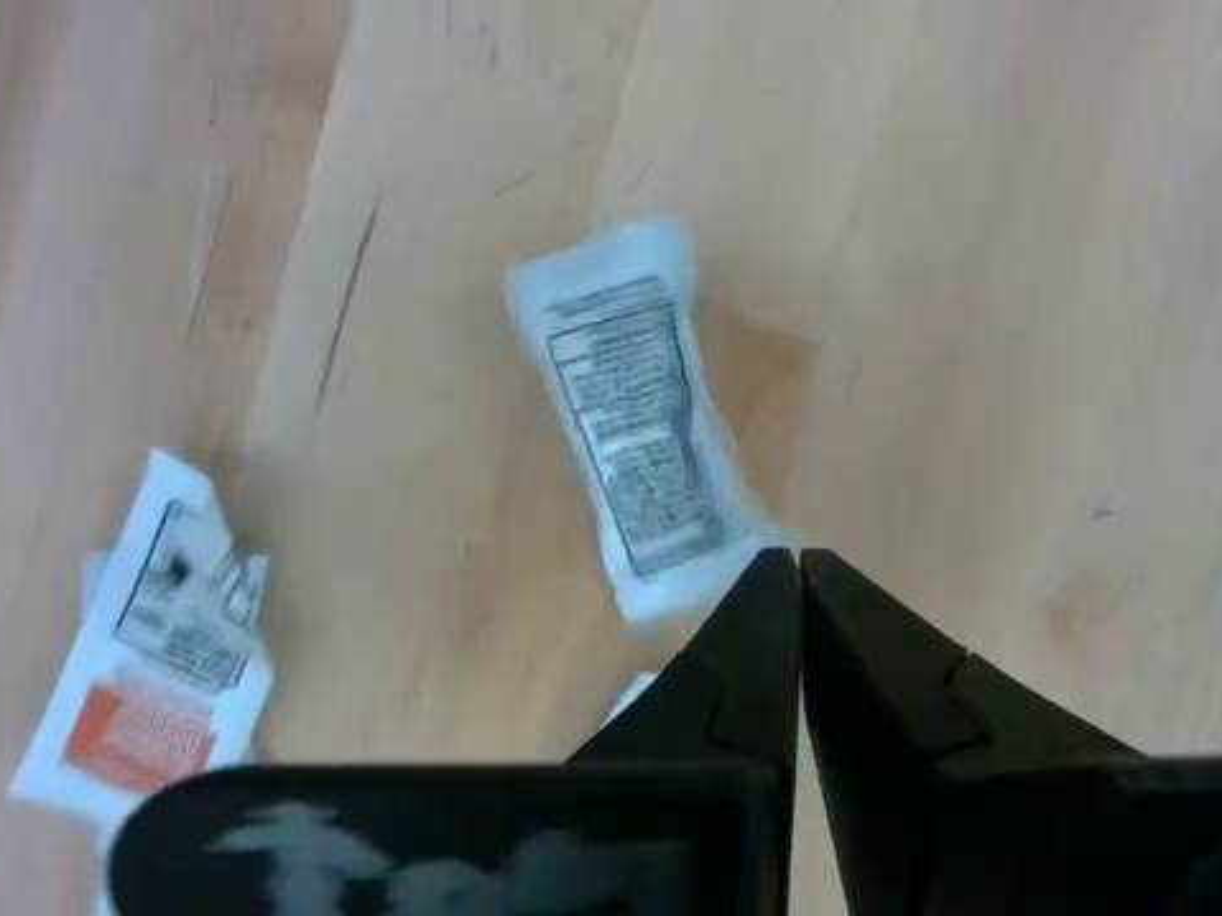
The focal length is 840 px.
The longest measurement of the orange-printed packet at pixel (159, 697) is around 5.5 cm.
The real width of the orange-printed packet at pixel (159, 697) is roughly 3.3 cm.
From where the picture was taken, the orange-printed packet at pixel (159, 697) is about 13.4 cm away.
